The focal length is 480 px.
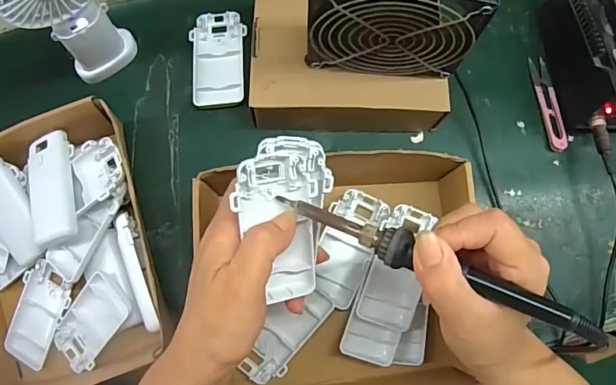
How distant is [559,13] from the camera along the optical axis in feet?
1.424

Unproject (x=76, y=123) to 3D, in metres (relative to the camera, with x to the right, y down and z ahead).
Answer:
(-0.197, -0.062, 0.373)

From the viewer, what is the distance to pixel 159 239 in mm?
405

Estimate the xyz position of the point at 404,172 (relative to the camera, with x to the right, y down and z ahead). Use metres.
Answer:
(0.075, -0.016, 0.368)

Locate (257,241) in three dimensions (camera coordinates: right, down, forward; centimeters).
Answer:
(-2.8, 2.7, 26.8)

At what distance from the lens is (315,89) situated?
1.252ft

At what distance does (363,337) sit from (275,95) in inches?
8.16

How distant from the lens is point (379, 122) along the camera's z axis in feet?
1.396

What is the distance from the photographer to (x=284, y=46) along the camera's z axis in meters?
0.391

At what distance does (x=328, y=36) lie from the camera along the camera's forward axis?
13.17 inches

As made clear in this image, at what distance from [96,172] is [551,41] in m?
0.462

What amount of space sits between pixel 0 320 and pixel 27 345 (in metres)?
0.041

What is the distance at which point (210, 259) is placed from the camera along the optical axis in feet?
0.917

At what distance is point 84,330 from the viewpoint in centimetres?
37.4

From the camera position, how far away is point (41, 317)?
1.227 feet
